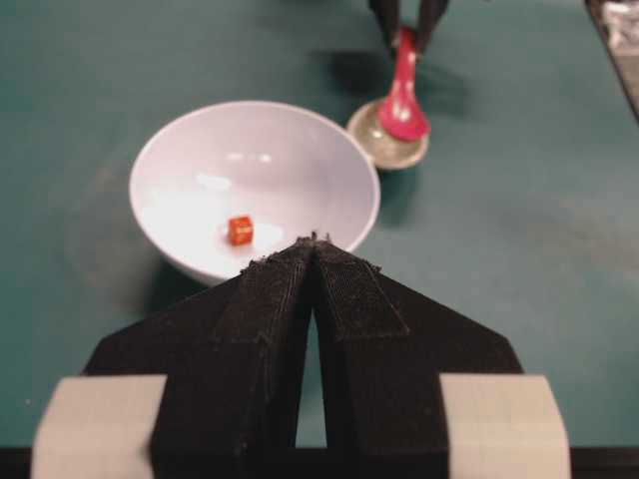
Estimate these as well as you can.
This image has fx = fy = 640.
Input: What's the camera depth reading for the spot at pixel (x=87, y=214), in m?
Output: 0.362 m
Input: Could you estimate how far the spot at pixel (x=246, y=232) is from the camera, in m?
Output: 0.334 m
Input: Depth difference? the bowl at pixel (x=299, y=161) vs. the spot at pixel (x=593, y=433). Answer in m.
Output: 0.051 m
Input: From the camera, how far is the spot at pixel (x=552, y=292), in m?
Output: 0.357 m
